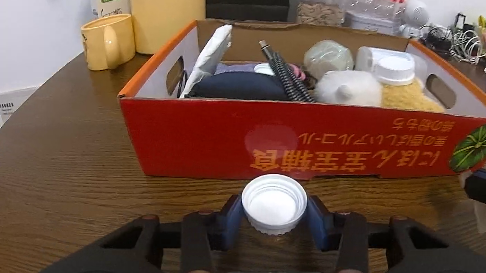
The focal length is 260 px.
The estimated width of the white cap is 4 centimetres.
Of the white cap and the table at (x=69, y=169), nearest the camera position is the white cap.
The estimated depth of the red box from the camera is 17 centimetres.
